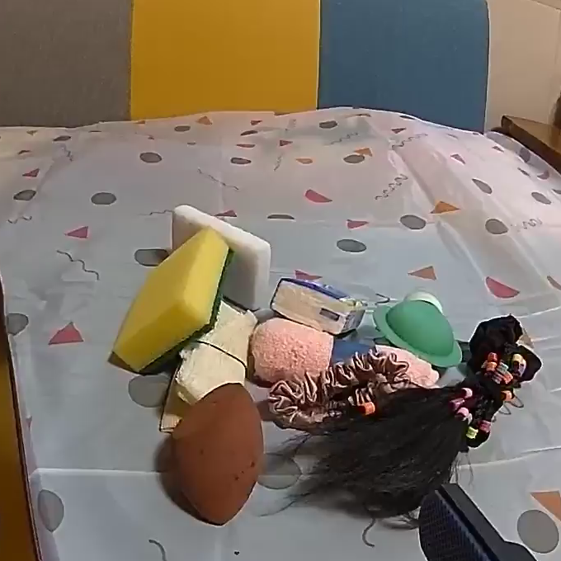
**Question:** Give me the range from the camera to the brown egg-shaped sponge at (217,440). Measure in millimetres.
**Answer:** 245 millimetres

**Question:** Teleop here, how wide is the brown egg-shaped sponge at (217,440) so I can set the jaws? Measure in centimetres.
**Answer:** 4.5 centimetres

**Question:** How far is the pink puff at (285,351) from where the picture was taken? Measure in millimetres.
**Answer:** 325 millimetres

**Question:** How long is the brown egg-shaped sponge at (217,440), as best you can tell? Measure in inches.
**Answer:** 2.7 inches

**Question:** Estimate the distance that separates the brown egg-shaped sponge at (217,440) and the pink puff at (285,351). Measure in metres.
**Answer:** 0.101 metres

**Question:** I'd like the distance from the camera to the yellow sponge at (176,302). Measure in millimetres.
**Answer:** 313 millimetres

